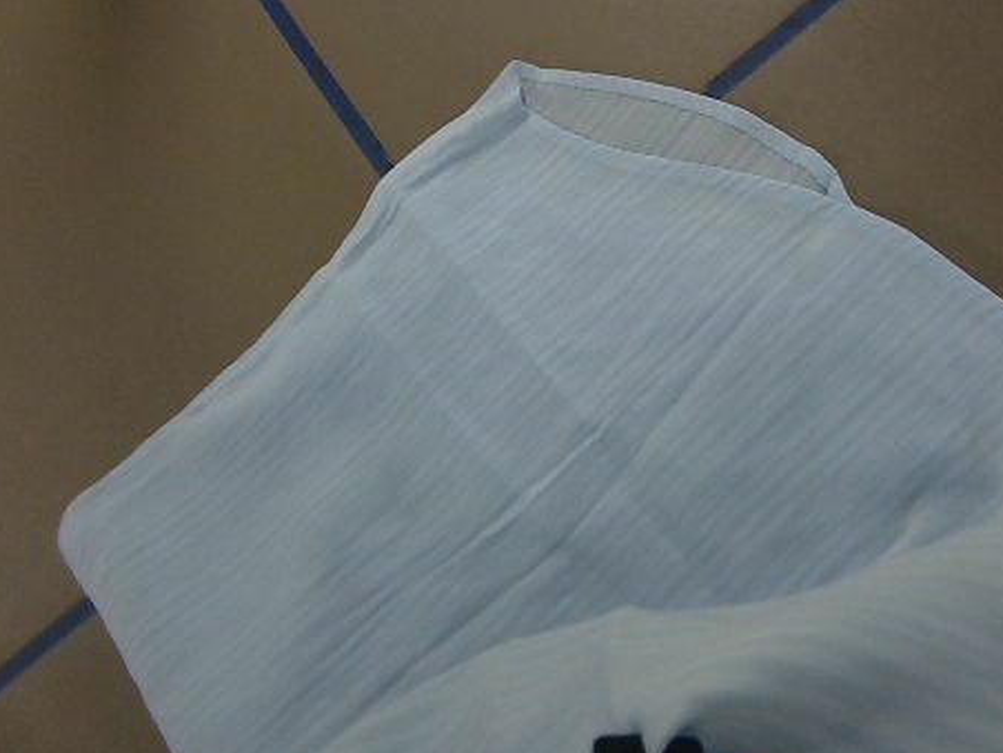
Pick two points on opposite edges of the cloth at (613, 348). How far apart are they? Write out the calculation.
Physical span: about 41.2 cm
Edges: (62, 548), (916, 239)
Span in the image = sqrt((916 - 62)^2 + (548 - 239)^2) = 908 px
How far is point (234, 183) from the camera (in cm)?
52.8
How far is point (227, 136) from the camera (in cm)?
54.0
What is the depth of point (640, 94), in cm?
45.7
